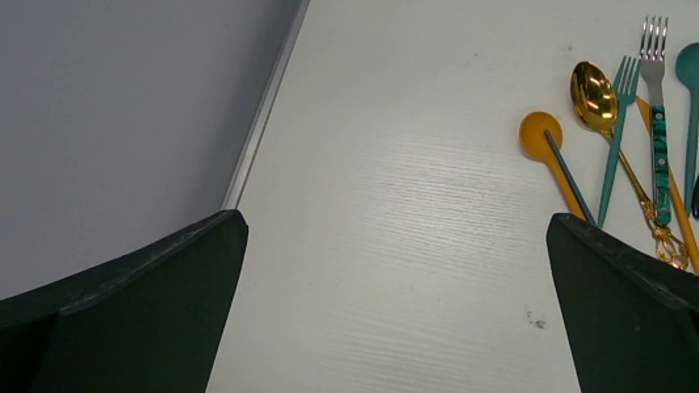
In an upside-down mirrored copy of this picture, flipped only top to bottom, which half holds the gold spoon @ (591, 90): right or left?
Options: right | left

right

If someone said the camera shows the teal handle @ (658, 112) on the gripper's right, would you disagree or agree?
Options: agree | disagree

agree

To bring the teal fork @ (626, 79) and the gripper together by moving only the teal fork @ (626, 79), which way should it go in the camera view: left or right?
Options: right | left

left

